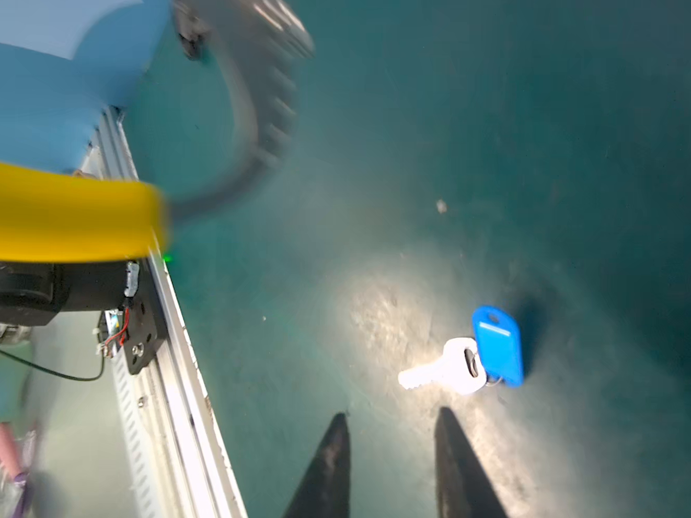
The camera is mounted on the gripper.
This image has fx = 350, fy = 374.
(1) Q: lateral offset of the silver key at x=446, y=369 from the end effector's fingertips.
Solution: 4 cm to the right
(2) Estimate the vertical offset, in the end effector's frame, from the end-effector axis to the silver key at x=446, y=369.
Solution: 7 cm down
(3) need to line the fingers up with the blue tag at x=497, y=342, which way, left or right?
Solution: right
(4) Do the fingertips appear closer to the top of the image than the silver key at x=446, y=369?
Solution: no
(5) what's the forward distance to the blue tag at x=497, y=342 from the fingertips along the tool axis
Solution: 6 cm
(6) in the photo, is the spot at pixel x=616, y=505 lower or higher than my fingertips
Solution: lower
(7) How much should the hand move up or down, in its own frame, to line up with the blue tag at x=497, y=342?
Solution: 3 cm down
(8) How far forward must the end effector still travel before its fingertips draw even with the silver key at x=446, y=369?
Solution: 8 cm
